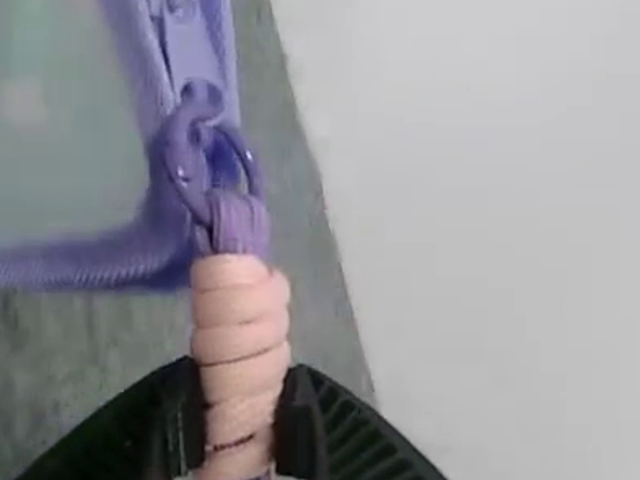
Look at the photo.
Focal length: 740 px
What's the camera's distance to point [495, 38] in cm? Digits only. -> 49.3
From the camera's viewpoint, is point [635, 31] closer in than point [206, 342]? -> no
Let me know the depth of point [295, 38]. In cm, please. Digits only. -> 55.0
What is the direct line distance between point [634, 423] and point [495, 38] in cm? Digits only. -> 30.3
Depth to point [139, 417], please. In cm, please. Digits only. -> 11.1
